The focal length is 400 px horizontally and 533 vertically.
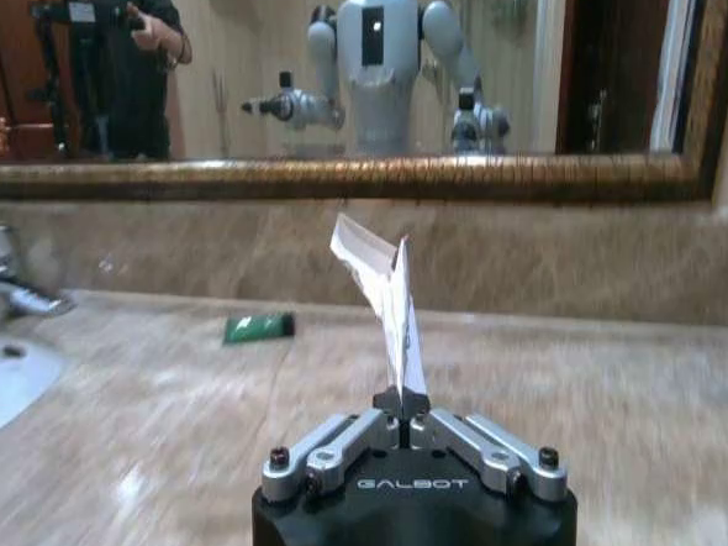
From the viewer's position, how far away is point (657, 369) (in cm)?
45.7

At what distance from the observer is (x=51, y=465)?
399 mm

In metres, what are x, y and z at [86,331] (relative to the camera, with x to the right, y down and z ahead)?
(-0.427, 0.068, 0.629)

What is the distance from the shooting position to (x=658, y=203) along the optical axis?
504 mm

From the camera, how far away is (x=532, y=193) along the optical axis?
0.531 metres

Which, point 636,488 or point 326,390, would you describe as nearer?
point 636,488

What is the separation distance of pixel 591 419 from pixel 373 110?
110.7 centimetres

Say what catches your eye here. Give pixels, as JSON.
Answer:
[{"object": "flat white packet", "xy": [386, 293]}]

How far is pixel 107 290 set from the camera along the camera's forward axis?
2.435 ft

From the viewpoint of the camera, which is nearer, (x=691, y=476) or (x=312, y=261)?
(x=691, y=476)

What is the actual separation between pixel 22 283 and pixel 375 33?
1.032m

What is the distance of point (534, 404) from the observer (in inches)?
16.81

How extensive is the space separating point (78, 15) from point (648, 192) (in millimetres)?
1714

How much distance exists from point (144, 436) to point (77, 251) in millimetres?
455

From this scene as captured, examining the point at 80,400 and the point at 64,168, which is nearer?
the point at 80,400

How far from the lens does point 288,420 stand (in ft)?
1.416

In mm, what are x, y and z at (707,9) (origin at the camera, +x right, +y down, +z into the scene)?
(393, -226, 441)

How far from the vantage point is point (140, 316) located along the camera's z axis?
2.168 ft
